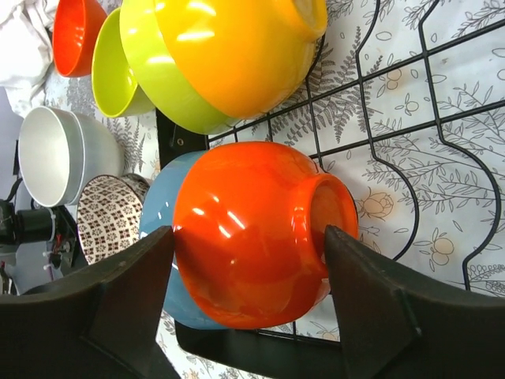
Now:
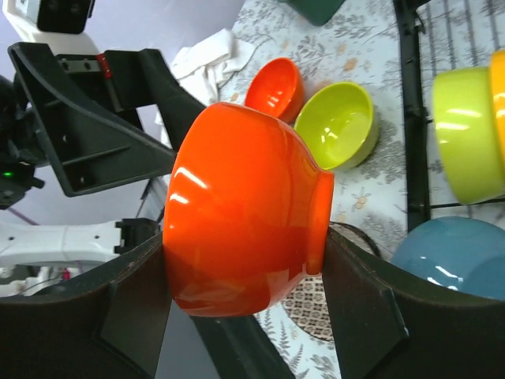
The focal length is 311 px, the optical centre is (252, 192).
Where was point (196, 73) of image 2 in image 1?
[14, 16]
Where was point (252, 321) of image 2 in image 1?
hidden
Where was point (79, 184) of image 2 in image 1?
moved
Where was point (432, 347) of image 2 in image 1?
on the gripper
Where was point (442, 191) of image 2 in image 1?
hidden
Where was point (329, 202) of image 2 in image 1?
moved
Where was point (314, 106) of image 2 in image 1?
[107, 42]
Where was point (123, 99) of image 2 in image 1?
out of view
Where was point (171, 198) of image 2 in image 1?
moved
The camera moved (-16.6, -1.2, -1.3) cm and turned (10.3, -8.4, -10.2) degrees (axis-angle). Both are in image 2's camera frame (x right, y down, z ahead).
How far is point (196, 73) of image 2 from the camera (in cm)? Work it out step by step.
Same point in image 1: (14, 16)
Lens distortion: small
Without the rotation = (14, 16) rotated by (-10.3, 8.4, 10.2) degrees = (119, 66)
Parallax in x = 119 - 196 = -77 px
Pixels from centre = 119 - 252 = -133 px
Depth = (focal length * move right - pixels from centre * move ahead) / parallax = (311 * (-16.6) - (-133) * (-1.3)) / (-77) = (-5162.6 - 172.9) / (-77) = -5335.5 / (-77) = 69.3 cm
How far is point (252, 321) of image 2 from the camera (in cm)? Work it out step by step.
Same point in image 1: hidden, so can't triangulate
Estimated depth ~ 46.2 cm
